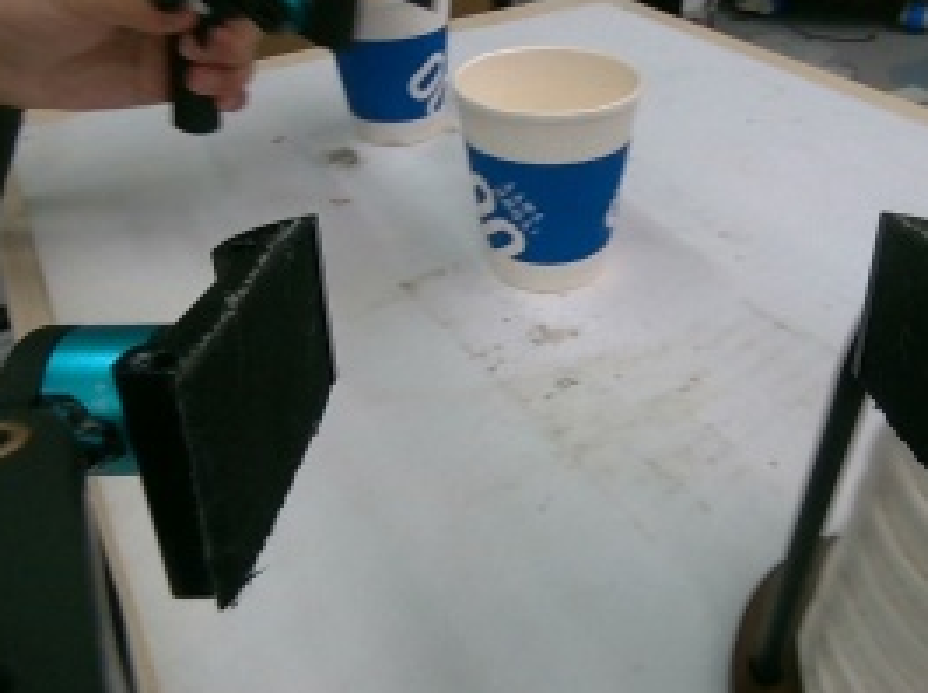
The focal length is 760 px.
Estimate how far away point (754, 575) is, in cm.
23.3
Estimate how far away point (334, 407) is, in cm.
29.2
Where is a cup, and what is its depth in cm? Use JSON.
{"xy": [513, 85], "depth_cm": 34.1}
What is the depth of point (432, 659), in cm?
21.2
